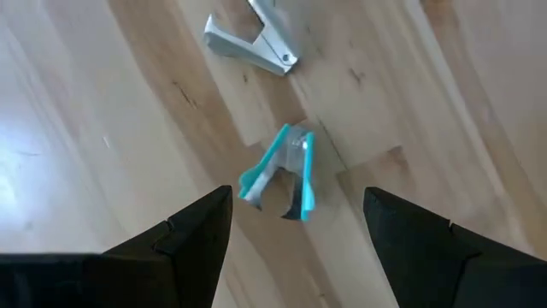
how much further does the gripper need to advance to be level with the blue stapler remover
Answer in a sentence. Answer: The forward offset of the blue stapler remover from the gripper's fingertips along the approach axis is 6.4 cm.
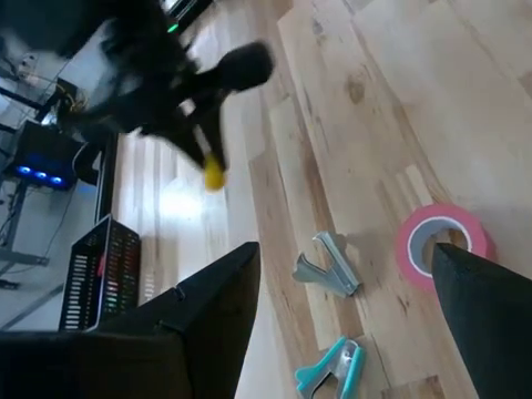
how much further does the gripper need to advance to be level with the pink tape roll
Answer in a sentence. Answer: The forward offset of the pink tape roll from the gripper's fingertips along the approach axis is 13.2 cm.
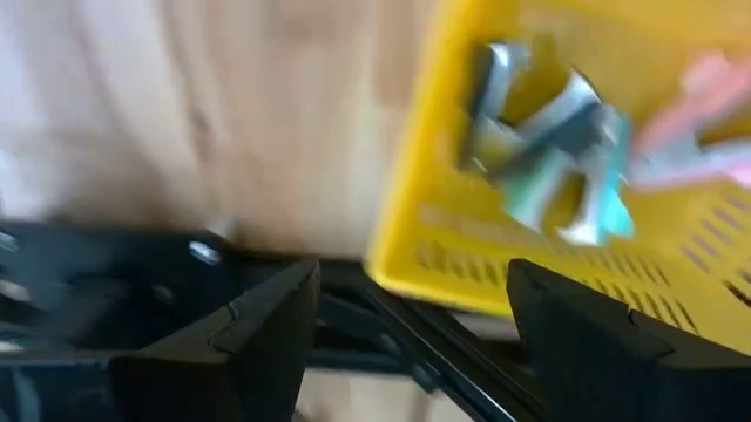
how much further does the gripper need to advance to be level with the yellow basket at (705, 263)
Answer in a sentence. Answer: The forward offset of the yellow basket from the gripper's fingertips along the approach axis is 5.6 cm.
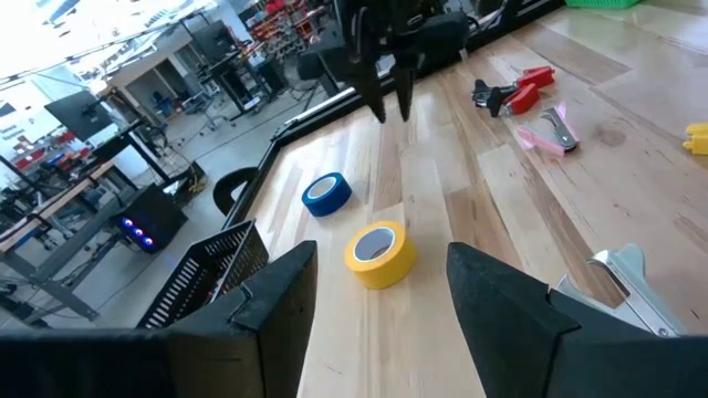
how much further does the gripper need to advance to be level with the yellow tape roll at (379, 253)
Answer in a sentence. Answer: The forward offset of the yellow tape roll at (379, 253) from the gripper's fingertips along the approach axis is 18.8 cm.
